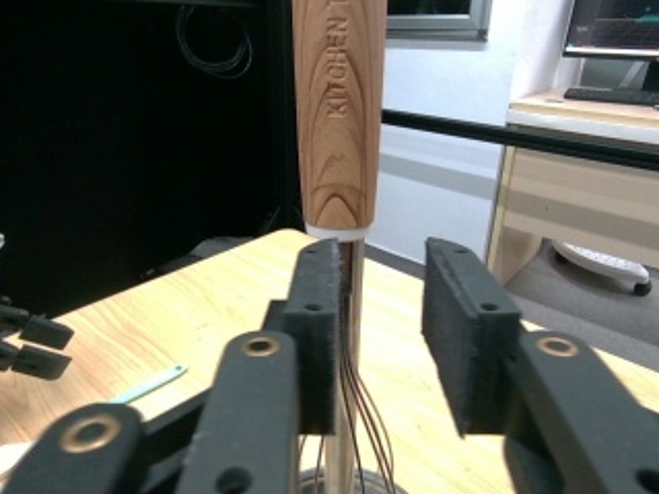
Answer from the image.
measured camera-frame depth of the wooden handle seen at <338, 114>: 120 millimeters
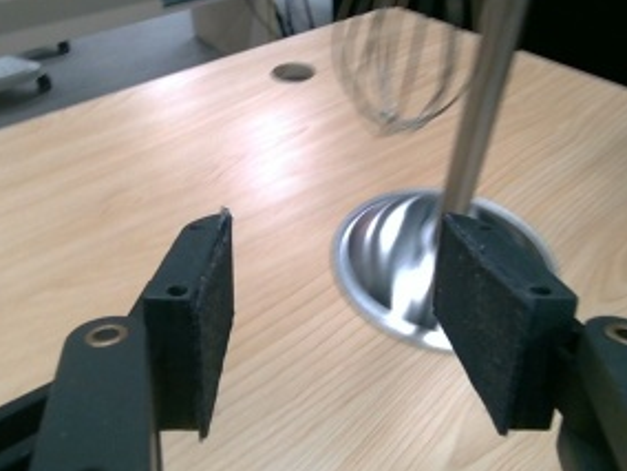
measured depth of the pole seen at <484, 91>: 240 millimeters
